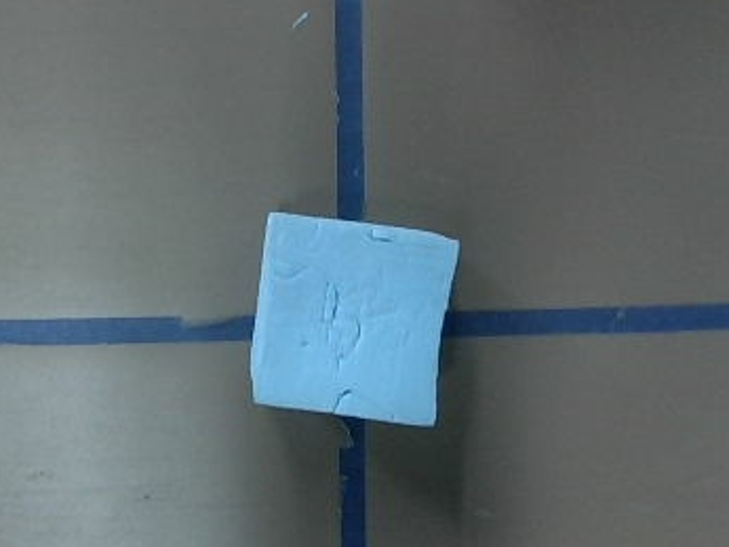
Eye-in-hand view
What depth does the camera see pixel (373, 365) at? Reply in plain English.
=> Depth: 31.3 cm.
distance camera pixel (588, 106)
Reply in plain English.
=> Roughly 37.2 cm from the viewpoint.
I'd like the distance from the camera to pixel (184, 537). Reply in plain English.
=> About 37.3 cm from the camera.
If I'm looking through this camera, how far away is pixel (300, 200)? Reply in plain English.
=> About 36.5 cm.
